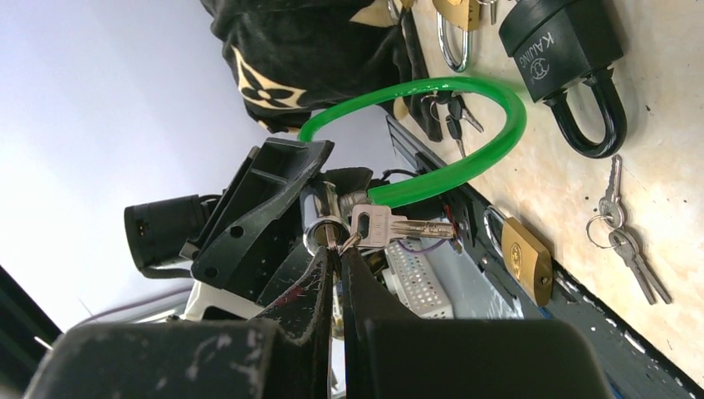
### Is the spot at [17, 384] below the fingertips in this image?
Yes.

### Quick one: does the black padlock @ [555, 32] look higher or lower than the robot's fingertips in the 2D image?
The black padlock @ [555, 32] is higher in the 2D image.

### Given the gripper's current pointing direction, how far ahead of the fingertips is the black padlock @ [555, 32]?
Approx. 8.4 centimetres.

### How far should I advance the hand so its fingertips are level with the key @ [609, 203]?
4.8 centimetres in the pointing direction.

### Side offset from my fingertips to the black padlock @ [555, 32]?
Something like 9.8 centimetres right.

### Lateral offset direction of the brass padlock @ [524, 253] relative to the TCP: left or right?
Right, no doubt.

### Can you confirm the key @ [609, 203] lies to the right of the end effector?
yes

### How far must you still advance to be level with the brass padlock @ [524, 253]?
7.9 centimetres forward.

